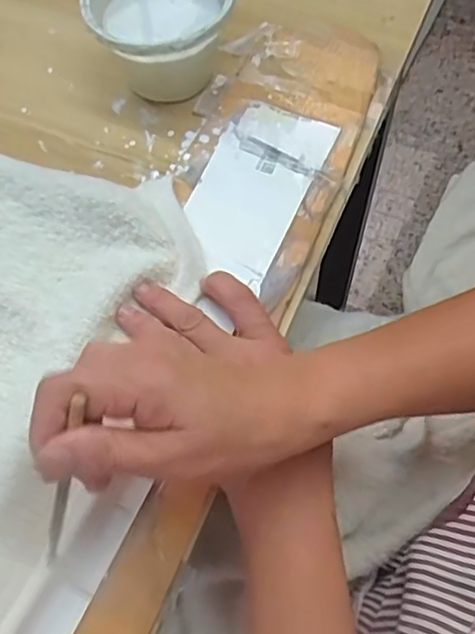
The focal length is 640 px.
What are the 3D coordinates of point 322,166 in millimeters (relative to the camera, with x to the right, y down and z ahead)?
(63, -112, 471)

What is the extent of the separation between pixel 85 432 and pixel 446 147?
1259 mm

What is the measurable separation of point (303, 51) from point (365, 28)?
0.189 feet

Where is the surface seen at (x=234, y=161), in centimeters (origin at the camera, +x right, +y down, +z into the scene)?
(-0.2, -11.5, 46.9)

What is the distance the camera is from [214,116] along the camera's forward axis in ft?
1.638

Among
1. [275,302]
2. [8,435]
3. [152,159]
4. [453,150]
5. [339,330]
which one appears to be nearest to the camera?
[8,435]

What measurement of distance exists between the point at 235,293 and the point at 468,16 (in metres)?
1.417

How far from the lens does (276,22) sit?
555 mm

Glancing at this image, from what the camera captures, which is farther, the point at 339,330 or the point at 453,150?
the point at 453,150

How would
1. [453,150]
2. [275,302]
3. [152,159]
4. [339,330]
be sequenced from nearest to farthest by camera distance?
1. [275,302]
2. [152,159]
3. [339,330]
4. [453,150]

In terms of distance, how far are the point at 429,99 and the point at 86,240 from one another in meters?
1.172

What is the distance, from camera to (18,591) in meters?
0.342

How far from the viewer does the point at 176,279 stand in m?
0.425

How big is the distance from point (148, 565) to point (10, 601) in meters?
0.074

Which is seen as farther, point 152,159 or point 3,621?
point 152,159

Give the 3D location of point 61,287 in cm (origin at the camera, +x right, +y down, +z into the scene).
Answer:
(-12.0, -2.0, 43.3)

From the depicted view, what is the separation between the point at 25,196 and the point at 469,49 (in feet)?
4.364

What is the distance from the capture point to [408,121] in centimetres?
136.1

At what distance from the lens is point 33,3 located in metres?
0.568

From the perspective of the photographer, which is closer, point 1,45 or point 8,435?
point 8,435

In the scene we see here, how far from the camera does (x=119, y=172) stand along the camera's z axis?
48.2 centimetres

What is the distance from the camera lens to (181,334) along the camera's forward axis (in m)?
0.400

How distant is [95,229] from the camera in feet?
1.466
